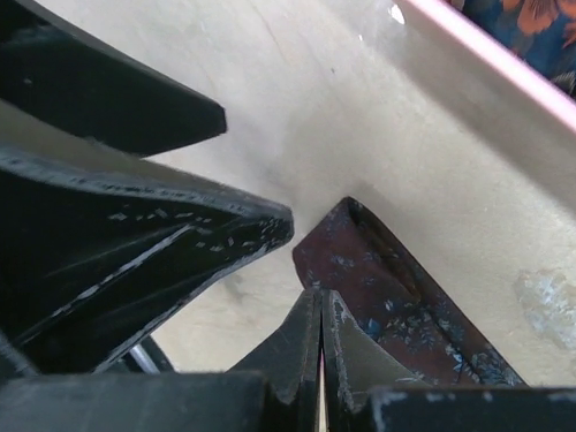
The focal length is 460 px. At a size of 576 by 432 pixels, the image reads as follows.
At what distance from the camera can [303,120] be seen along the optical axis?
0.237m

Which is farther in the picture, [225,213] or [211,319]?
[211,319]

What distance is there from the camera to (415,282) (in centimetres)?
20.6

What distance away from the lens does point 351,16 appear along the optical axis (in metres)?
0.223

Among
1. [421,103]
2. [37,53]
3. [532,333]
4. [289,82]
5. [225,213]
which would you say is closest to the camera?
[225,213]

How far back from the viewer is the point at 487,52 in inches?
4.65

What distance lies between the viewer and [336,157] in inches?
9.02

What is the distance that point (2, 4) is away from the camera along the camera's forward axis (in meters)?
0.139

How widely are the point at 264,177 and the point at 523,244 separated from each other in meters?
0.134

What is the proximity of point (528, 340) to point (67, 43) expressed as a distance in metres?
0.210

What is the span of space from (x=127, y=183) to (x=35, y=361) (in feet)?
0.164

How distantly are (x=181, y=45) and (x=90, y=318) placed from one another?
193 mm

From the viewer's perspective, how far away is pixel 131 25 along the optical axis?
0.941ft

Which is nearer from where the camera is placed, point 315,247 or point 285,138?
point 315,247

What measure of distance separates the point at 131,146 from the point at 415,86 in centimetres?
12.7

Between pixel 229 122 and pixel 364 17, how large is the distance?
8.9cm

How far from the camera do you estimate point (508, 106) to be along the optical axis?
19.2 centimetres

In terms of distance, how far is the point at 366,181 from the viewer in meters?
0.222

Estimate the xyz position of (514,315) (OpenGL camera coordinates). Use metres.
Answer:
(0.101, -0.044, -0.192)

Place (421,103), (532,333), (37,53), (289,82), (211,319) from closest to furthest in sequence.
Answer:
1. (37,53)
2. (532,333)
3. (421,103)
4. (289,82)
5. (211,319)

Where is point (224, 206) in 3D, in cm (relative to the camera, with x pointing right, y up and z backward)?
(-1.7, 0.2, -12.2)

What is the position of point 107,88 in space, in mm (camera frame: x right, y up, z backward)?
(-61, 43, -162)

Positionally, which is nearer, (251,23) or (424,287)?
(424,287)
